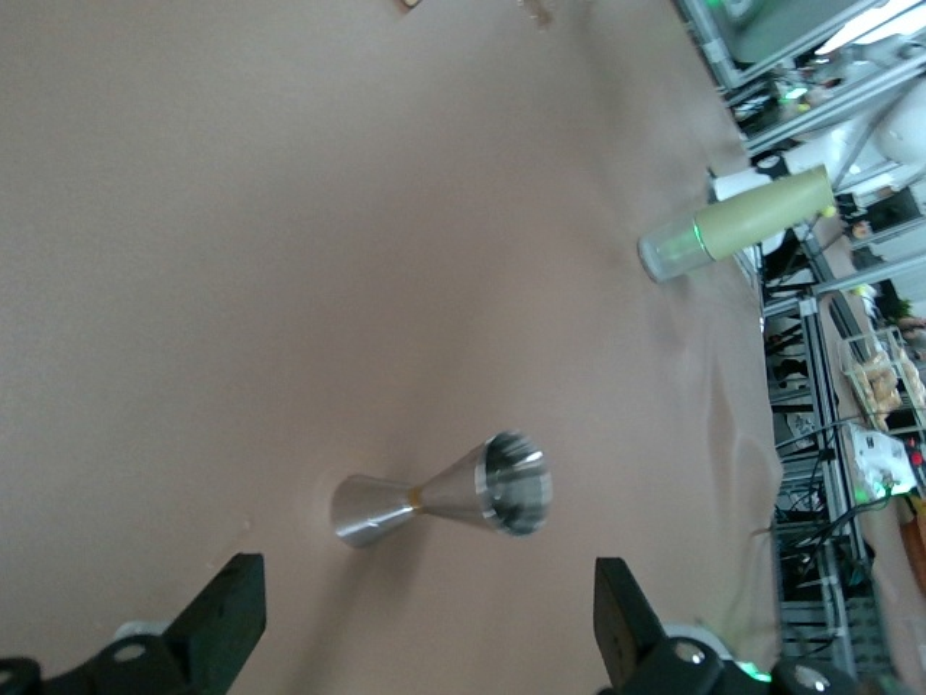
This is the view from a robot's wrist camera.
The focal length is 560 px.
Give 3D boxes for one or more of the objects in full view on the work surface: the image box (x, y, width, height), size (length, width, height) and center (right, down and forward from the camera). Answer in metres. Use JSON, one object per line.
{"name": "silver metal jigger", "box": [331, 431, 220, 116], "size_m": [0.047, 0.046, 0.108], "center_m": [-0.016, 0.076, 0.294]}

